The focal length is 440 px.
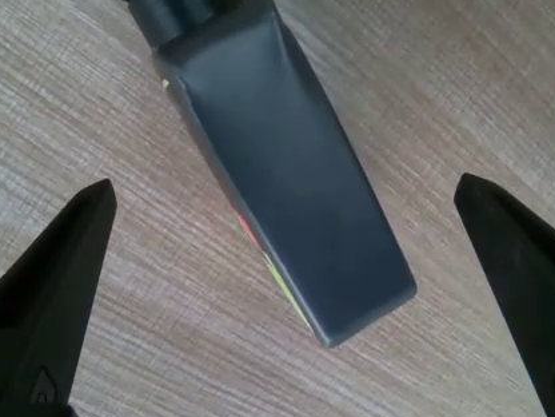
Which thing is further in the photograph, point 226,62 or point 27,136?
point 27,136

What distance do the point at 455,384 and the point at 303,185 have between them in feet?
0.536

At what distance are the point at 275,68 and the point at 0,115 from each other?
0.103 meters

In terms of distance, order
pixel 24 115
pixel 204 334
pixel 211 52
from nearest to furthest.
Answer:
pixel 211 52 → pixel 24 115 → pixel 204 334

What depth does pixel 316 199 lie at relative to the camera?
0.378 feet

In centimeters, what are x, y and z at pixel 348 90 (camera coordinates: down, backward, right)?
(-4.6, -17.3, 2.8)

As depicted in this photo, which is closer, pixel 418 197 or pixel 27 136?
pixel 27 136

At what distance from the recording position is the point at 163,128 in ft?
0.521

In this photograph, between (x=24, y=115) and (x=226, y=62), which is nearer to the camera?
(x=226, y=62)

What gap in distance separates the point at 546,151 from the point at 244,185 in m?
0.157

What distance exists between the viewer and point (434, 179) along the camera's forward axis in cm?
19.1

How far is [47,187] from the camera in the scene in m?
0.153

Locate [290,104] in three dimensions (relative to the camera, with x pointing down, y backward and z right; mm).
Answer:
(-25, -108, 3)

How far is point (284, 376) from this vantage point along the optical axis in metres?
0.196

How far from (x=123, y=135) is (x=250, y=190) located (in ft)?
0.229

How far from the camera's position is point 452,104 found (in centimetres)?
18.5

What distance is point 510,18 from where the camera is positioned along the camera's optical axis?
18.2 cm

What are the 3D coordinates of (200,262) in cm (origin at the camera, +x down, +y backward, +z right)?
(2.2, -17.4, -3.1)

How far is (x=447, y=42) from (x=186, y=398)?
184mm

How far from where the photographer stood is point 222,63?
4.03 inches

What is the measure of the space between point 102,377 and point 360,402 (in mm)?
120

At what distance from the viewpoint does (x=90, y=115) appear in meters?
0.152

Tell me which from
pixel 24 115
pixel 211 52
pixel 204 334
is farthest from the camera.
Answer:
pixel 204 334
